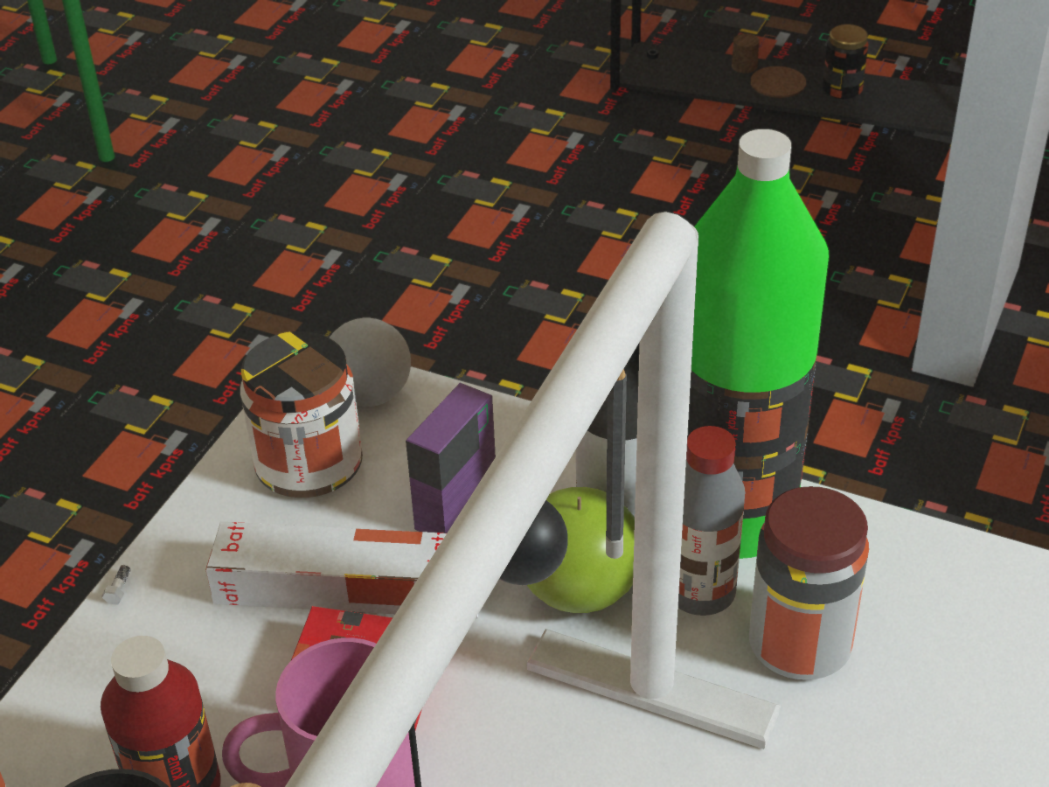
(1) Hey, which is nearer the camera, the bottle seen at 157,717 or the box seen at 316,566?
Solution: The bottle
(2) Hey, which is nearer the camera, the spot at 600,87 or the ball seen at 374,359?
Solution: The ball seen at 374,359
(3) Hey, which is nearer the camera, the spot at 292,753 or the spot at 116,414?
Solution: The spot at 292,753
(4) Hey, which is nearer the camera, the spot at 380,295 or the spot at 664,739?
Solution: The spot at 664,739
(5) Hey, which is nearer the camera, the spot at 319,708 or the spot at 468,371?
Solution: The spot at 319,708
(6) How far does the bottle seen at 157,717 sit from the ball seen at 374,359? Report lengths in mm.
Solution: Approx. 365 mm
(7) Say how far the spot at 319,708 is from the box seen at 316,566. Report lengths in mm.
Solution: Approx. 121 mm
